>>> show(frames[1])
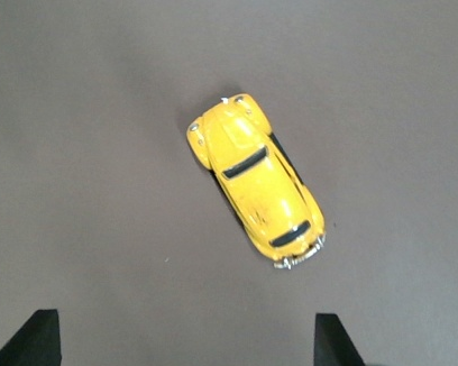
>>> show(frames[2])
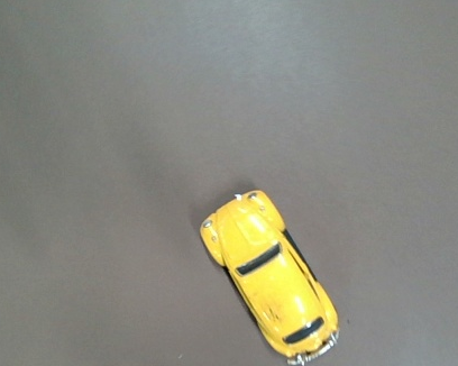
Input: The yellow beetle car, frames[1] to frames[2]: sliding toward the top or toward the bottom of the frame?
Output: toward the bottom
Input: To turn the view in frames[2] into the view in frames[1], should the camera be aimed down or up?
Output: down
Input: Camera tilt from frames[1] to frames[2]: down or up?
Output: up
